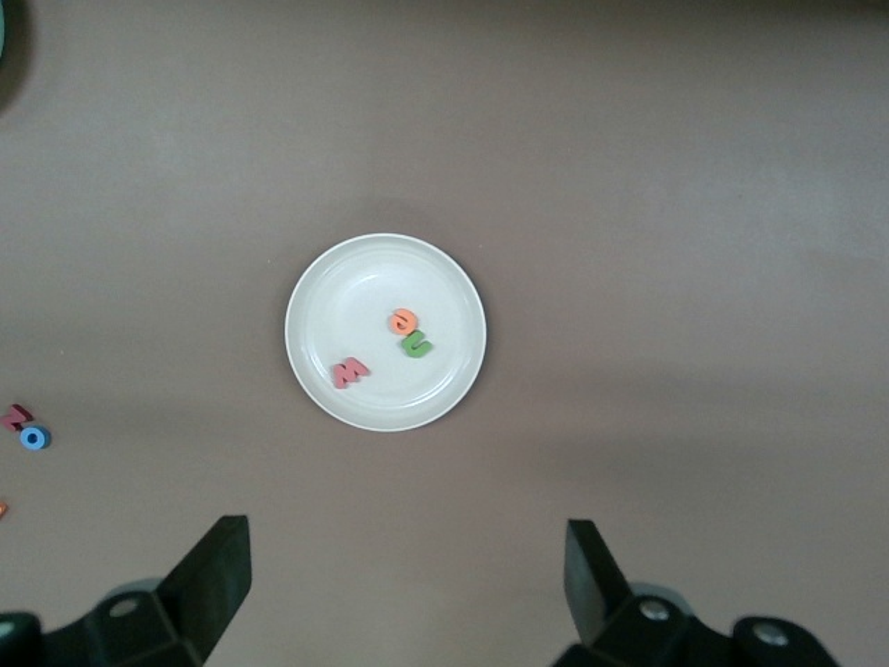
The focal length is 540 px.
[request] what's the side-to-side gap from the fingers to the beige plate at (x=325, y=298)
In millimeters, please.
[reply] About 109mm left, I think.
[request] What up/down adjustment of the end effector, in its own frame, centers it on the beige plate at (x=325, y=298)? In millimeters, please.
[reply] Move the gripper 53mm up.
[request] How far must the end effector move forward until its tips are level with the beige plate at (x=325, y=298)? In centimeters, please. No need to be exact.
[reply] 39cm or so.
